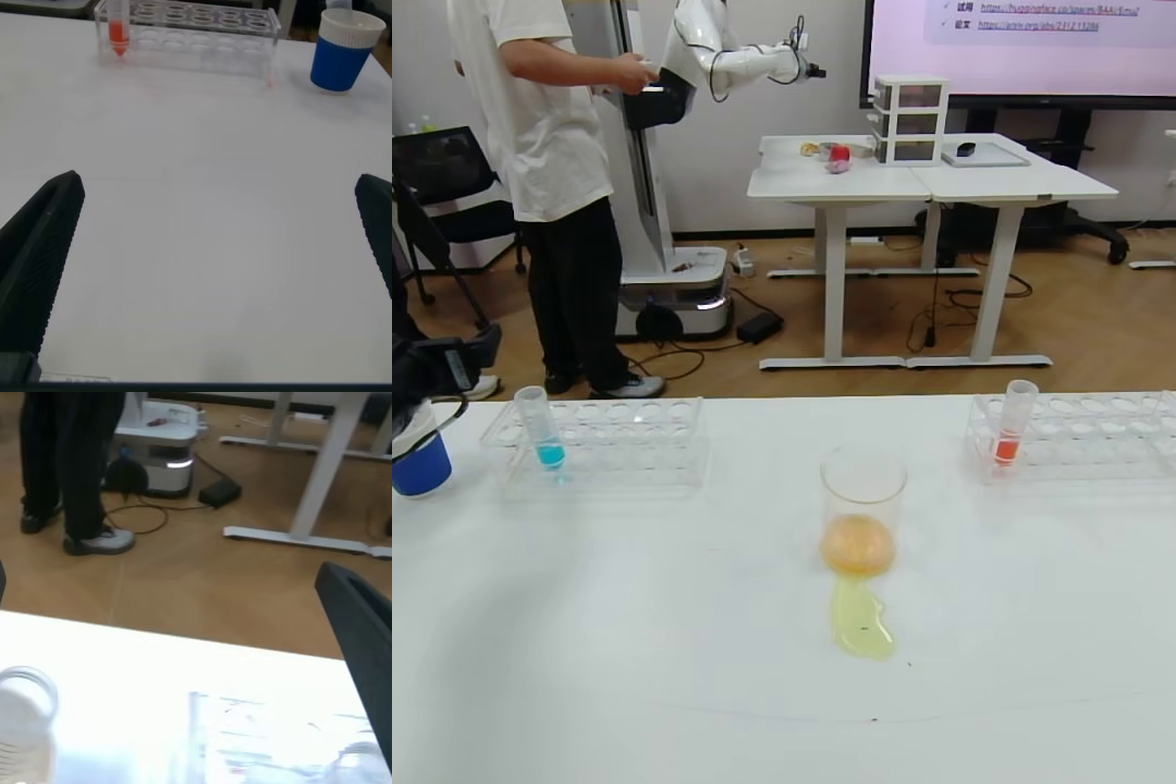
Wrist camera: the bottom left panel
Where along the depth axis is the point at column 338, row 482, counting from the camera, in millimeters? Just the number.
2218

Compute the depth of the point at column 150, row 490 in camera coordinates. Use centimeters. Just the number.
182.7

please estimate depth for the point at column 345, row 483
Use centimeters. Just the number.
221.7

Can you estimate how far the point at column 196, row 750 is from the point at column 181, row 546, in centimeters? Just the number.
137.7

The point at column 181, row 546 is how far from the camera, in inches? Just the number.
63.5

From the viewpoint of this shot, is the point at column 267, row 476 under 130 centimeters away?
No.

